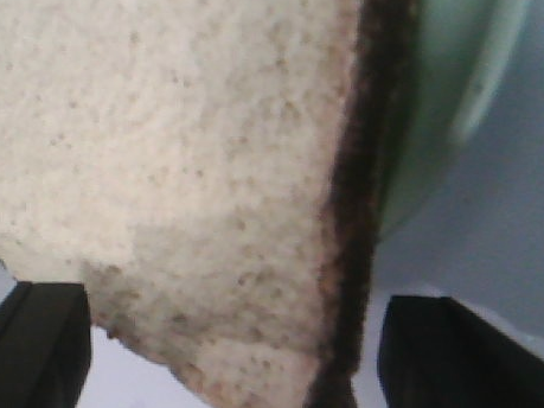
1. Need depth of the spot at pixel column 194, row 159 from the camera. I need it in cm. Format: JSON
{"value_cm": 10.8}
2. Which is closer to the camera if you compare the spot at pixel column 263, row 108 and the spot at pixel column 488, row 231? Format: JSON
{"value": "spot at pixel column 263, row 108"}
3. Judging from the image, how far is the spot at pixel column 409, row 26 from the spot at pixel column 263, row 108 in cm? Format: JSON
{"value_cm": 2.6}
